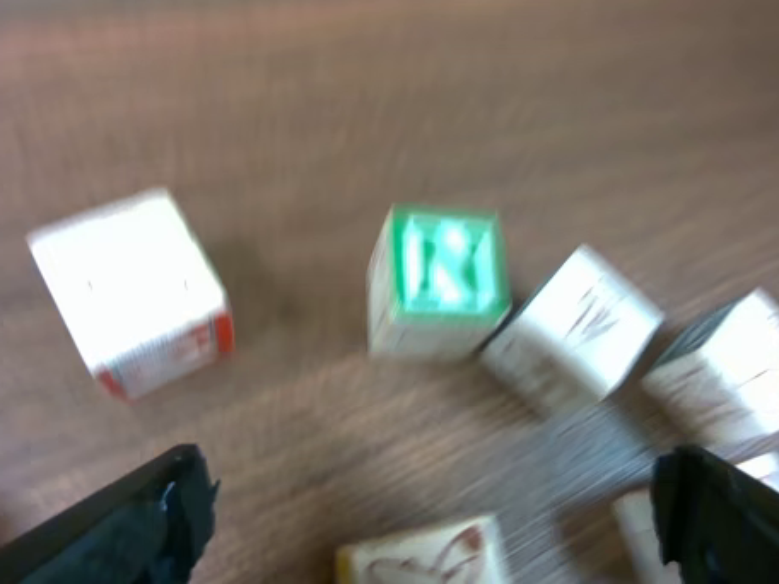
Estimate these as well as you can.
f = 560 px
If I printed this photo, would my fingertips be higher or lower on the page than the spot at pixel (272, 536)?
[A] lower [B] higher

B

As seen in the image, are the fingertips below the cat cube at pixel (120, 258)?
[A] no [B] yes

B

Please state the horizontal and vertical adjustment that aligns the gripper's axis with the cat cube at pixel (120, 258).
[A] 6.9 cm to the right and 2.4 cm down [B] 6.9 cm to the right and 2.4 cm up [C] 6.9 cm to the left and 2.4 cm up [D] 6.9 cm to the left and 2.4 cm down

C

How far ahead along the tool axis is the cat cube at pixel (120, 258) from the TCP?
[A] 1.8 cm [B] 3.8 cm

B

